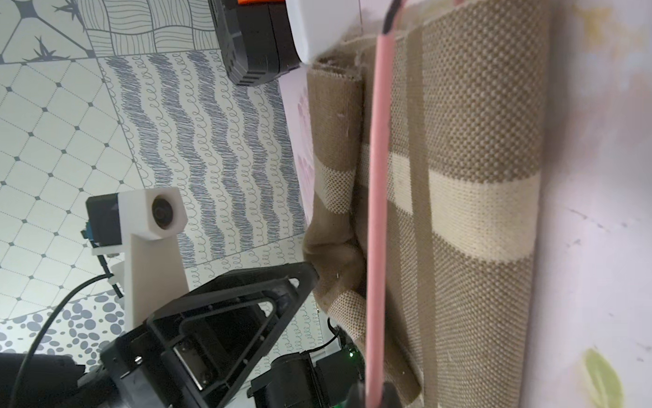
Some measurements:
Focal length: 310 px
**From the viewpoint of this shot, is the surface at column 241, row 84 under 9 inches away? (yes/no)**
no

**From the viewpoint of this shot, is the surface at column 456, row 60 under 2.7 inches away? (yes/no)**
no

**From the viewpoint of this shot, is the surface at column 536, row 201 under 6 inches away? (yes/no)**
yes

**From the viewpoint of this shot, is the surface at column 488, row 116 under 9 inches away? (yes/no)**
yes

